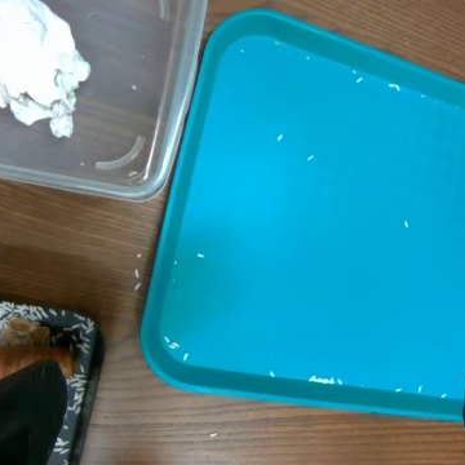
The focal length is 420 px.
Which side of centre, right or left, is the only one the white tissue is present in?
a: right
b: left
b: left
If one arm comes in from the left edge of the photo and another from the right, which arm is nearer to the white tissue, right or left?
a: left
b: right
a: left
